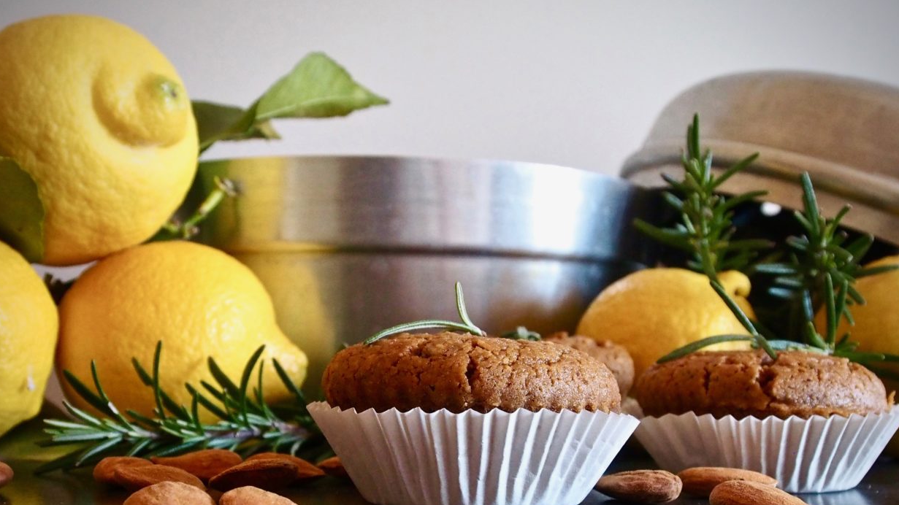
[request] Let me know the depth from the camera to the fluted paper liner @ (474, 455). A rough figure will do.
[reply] Approximately 33 centimetres.
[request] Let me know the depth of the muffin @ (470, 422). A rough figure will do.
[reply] Approximately 33 centimetres.
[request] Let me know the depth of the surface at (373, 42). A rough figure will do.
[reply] Approximately 59 centimetres.
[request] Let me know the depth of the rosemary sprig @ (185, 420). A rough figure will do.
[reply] Approximately 40 centimetres.
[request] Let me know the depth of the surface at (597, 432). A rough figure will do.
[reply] Approximately 34 centimetres.
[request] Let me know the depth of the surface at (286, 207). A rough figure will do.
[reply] Approximately 45 centimetres.
